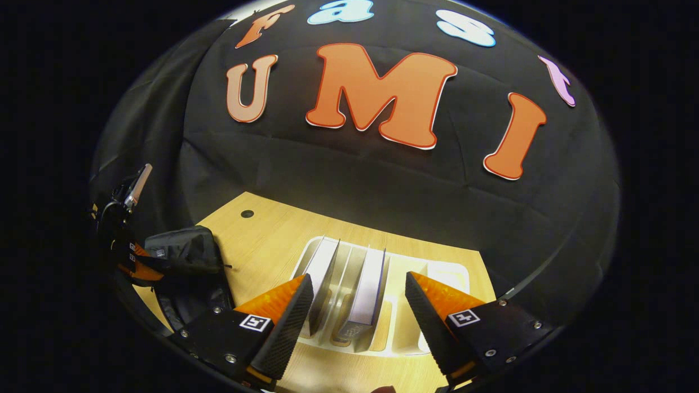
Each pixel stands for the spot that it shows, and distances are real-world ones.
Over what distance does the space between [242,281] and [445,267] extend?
47.7 centimetres

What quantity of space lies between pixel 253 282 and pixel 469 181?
0.649 meters

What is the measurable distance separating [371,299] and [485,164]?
45.4 centimetres

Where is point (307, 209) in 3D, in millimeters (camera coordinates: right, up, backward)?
(-163, -56, -687)

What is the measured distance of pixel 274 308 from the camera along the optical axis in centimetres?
8.4

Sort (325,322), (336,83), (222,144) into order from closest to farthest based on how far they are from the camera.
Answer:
(325,322) < (336,83) < (222,144)

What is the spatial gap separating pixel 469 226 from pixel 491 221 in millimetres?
85

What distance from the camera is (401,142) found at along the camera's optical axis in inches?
16.59

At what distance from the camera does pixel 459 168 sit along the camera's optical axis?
1.343 feet

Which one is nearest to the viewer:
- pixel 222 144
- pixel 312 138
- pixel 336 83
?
pixel 336 83

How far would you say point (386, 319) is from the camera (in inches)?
12.41

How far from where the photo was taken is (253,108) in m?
0.480

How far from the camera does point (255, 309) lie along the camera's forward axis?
0.257 ft

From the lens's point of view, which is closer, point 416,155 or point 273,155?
point 416,155

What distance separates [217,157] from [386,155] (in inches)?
29.67

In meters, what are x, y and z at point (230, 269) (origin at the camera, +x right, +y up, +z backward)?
(-0.330, -0.222, -0.380)

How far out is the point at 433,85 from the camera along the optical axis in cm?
30.8

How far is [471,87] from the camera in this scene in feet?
0.903

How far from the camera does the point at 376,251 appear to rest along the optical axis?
0.833 feet

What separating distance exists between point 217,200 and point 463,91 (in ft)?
3.937

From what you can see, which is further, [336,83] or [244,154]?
[244,154]

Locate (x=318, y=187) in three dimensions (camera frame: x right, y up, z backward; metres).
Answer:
(-0.105, 0.035, -0.600)

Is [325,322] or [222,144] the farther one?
[222,144]
